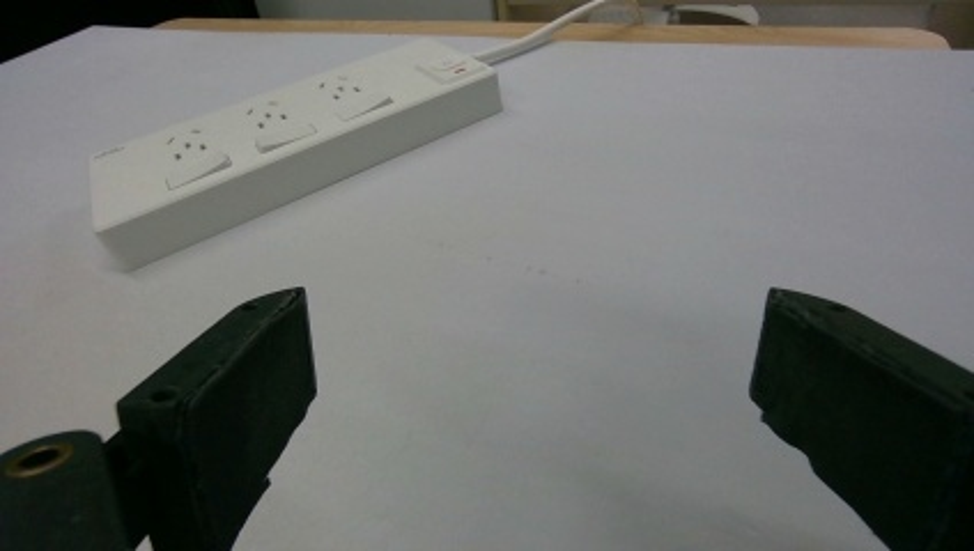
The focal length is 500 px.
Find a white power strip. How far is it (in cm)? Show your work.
Location: (184, 182)
Opposite edges: (93, 221), (471, 58)
Apparent size = sqrt((471 - 93)^2 + (221 - 58)^2) = 412 px
Physical size: about 20.5 cm
Depth = focal length * physical size / apparent size = 500 * 20.5 / 412 = 24.9 cm
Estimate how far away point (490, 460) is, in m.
0.141
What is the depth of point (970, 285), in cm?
16.3
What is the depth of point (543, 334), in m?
0.171
